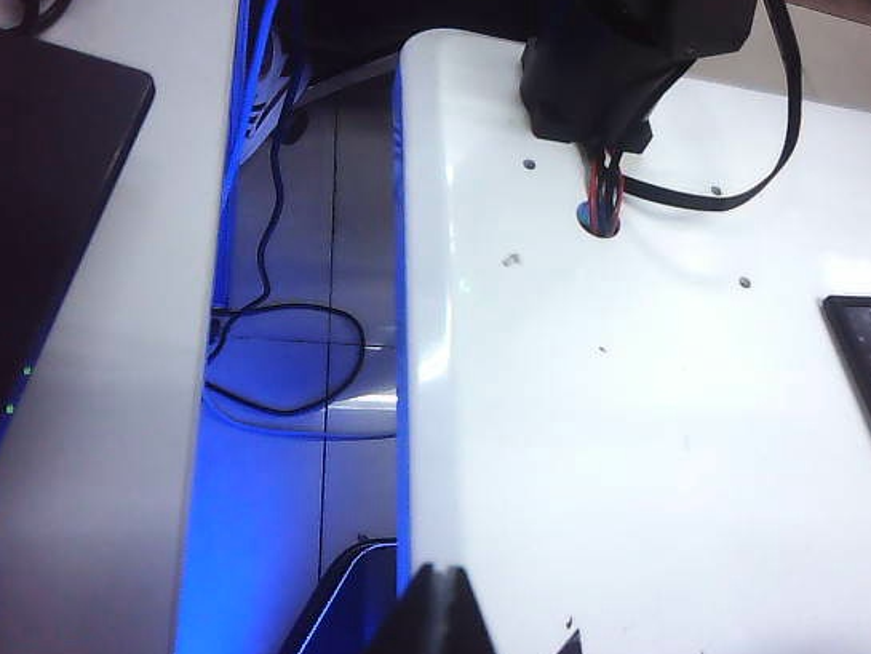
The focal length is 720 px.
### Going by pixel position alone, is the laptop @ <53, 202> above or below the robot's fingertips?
In the 2D image, the laptop @ <53, 202> is above the robot's fingertips.

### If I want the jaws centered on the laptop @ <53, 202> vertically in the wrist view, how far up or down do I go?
Approximately 1.6 cm up.

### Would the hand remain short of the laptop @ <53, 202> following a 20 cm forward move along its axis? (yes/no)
No.

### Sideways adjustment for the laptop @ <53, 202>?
9.5 cm left, approximately.

